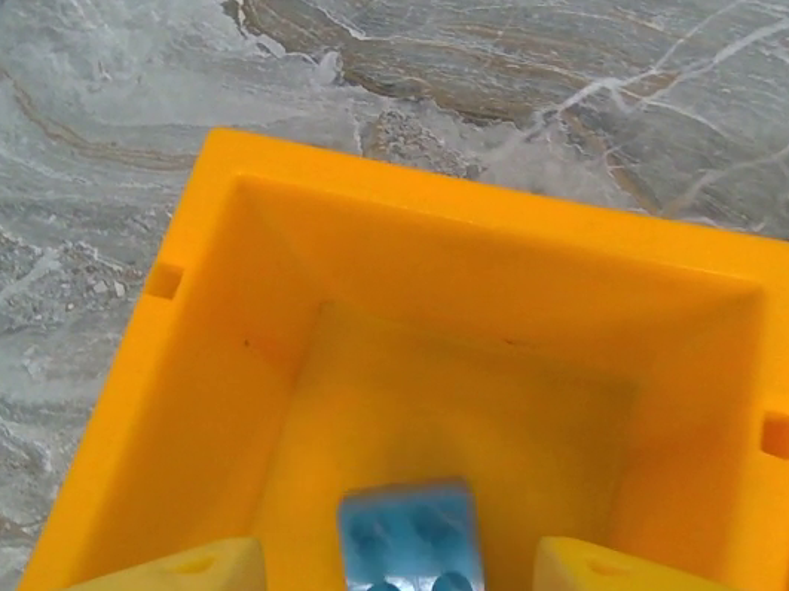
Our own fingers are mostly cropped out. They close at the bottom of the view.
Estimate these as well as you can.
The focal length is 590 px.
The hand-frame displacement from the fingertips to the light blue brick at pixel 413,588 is 0.4 cm right, 4.1 cm down and 3.3 cm forward.
